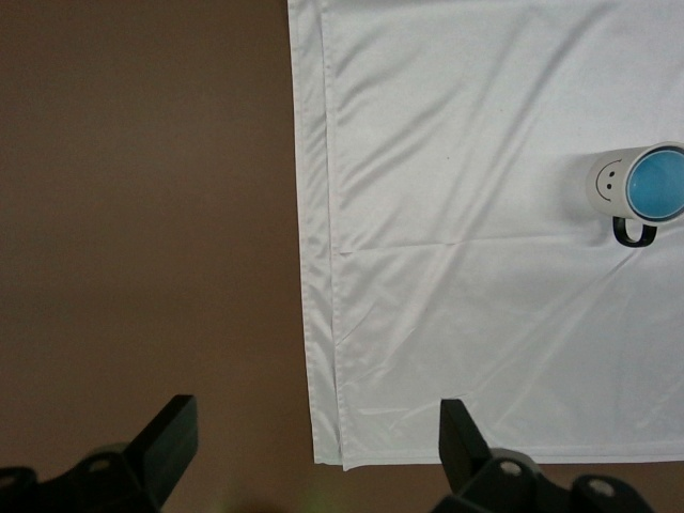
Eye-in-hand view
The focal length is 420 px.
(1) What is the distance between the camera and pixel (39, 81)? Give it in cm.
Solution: around 53.0 cm
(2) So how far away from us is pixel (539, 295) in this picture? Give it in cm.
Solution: around 58.8 cm
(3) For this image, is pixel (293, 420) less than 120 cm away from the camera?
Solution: yep
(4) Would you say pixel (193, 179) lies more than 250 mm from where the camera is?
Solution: yep
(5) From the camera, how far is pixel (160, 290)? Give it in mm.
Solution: around 589 mm
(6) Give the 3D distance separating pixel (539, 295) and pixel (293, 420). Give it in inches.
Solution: around 16.1 in
